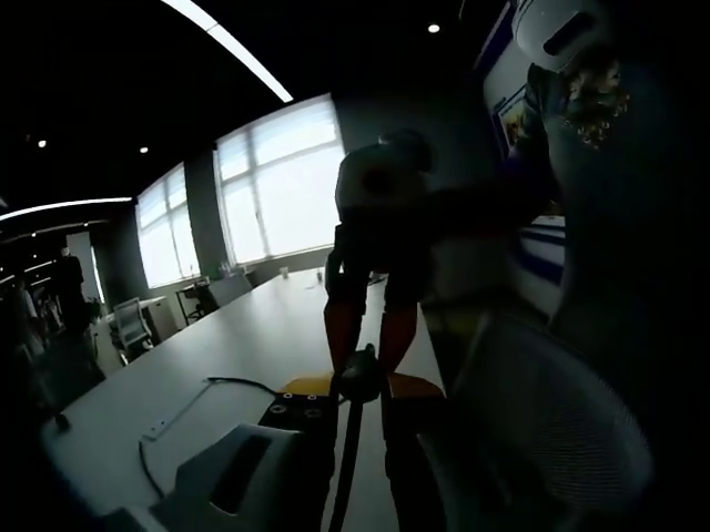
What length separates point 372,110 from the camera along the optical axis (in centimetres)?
215.5

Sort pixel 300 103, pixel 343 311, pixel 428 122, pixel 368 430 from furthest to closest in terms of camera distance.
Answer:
pixel 300 103 → pixel 428 122 → pixel 368 430 → pixel 343 311

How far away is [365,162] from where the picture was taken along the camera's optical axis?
0.540ft

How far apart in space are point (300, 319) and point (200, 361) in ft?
1.399

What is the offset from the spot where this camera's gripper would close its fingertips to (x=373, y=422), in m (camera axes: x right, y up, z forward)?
(0.022, -0.196, 0.210)

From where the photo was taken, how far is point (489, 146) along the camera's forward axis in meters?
1.948

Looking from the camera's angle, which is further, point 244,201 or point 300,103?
point 244,201

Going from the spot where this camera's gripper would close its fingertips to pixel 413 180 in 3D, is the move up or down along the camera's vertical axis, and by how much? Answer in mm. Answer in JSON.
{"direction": "up", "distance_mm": 126}

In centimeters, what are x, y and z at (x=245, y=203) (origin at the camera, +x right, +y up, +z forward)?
(-146.3, 84.5, 273.4)

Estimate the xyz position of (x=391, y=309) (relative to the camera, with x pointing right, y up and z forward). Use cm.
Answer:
(2.3, -2.9, 16.1)

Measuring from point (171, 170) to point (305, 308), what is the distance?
402.2cm

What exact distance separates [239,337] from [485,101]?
283.7cm

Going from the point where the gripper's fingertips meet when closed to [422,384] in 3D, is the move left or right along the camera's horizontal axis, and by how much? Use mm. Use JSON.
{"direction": "right", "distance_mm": 26}

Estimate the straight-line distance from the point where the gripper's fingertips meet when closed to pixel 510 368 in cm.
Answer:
23.0

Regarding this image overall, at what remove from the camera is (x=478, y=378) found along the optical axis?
282 mm

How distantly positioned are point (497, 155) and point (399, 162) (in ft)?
8.367

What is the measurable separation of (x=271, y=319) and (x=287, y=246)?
1909 mm

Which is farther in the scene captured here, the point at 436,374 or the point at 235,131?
the point at 235,131

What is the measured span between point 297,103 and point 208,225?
2085 millimetres

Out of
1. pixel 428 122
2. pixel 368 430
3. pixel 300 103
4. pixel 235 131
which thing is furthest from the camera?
pixel 235 131

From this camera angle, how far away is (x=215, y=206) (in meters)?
2.786

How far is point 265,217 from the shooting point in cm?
271.0

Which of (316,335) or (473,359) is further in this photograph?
(316,335)

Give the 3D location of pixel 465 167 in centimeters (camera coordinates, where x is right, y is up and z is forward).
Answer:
(110.2, 103.1, 207.9)

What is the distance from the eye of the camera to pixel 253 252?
9.337ft

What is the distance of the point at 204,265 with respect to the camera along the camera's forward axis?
300.6 cm

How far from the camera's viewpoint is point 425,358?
0.473 meters
